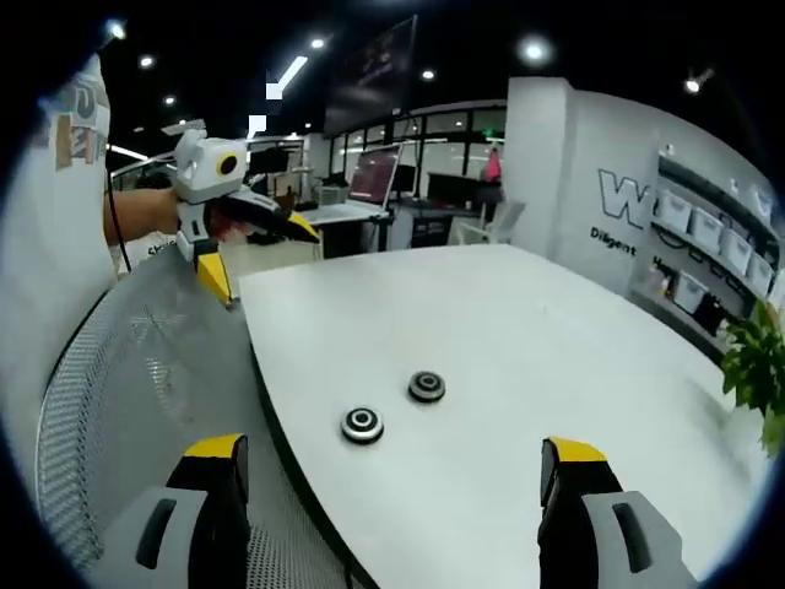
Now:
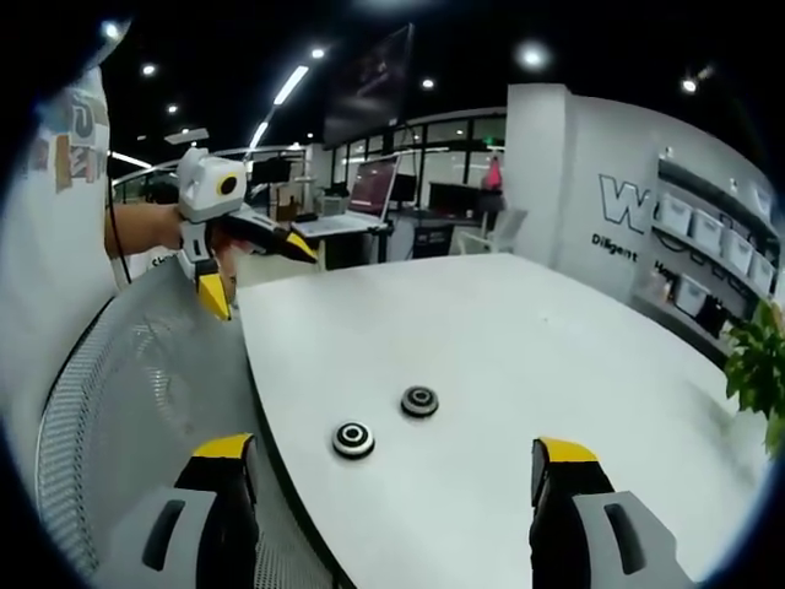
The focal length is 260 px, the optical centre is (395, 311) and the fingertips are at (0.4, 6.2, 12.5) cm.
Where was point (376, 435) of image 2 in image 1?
[385, 420]
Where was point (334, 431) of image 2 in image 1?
[343, 416]
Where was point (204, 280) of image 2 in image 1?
[203, 260]
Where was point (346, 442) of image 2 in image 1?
[355, 427]
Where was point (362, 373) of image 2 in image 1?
[368, 359]
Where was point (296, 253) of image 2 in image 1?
[298, 233]
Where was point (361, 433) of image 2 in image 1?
[370, 418]
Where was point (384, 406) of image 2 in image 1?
[392, 392]
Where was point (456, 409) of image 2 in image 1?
[462, 396]
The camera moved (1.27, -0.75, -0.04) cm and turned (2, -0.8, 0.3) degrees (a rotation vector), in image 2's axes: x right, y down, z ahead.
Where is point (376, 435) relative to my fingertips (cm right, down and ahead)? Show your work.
In image 1: (385, 420)
Lens distortion: small
With the camera's turn undone = (385, 420) rotated by (-2, 0.8, -0.3) degrees = (389, 431)
Disparity in x = 389 - 376 = 13 px
Pixels from centre = 389 - 395 = -6 px
Depth = (focal length × move right - pixels from centre × move ahead) / disparity = (260 × 1.27 - (-6) × (-0.04)) / 13 = (330.2 - 0.24) / 13 = 329.96 / 13 = 25.4 cm
Right of the camera ≈ -2.0 cm
Down from the camera ≈ 13.1 cm
From the fingertips = (right, down, depth) - fingertips = (-2.0, 13.1, 25.4) - (0.4, 6.2, 12.5) = (-2.4, 6.9, 12.9) cm
If I closed now, would that point be between the fingertips? no
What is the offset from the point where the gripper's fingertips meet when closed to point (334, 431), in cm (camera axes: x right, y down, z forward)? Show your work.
In image 1: (343, 416)
Lens distortion: too large to triangulate
Depth ≈ 23.7 cm
Right of the camera ≈ -6.1 cm
Down from the camera ≈ 12.0 cm
From the fingertips = (right, down, depth) - fingertips = (-6.1, 12.0, 23.7) - (0.4, 6.2, 12.5) = (-6.5, 5.8, 11.2) cm
If I closed now, would that point be between the fingertips? no
